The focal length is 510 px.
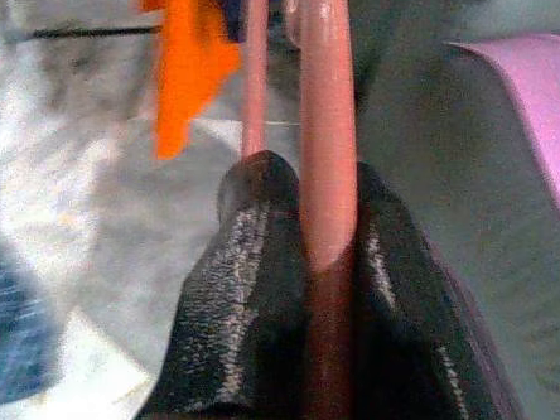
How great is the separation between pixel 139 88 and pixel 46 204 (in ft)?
1.063

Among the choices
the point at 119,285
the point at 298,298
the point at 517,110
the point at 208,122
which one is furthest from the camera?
the point at 208,122

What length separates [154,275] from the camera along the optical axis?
84.3cm

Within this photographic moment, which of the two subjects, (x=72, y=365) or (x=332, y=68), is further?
(x=72, y=365)

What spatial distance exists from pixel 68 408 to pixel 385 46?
0.783 metres

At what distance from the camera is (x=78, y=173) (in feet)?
2.957

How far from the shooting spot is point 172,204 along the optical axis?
0.917m

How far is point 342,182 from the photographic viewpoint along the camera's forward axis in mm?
72

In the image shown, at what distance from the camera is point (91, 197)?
0.884 metres

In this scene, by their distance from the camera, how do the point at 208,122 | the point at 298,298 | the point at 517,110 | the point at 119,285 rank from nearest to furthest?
the point at 298,298, the point at 517,110, the point at 119,285, the point at 208,122

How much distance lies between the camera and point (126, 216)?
0.883 metres

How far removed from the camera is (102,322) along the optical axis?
78.7 centimetres

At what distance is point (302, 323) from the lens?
6.3 cm

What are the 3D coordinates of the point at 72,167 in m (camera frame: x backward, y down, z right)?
(-0.903, -0.078, -0.375)

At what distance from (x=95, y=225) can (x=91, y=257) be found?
6.0 centimetres

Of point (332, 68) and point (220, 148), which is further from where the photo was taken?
point (220, 148)

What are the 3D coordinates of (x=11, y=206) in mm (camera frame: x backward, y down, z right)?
(-839, -7, -449)

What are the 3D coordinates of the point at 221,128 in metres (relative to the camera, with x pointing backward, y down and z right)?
(-1.039, -0.171, -0.121)

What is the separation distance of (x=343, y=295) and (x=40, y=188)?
906mm

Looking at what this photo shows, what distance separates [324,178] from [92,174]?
2.969 feet

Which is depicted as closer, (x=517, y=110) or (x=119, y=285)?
(x=517, y=110)

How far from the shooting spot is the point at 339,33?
7.7 cm

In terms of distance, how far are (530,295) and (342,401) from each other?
0.670 m
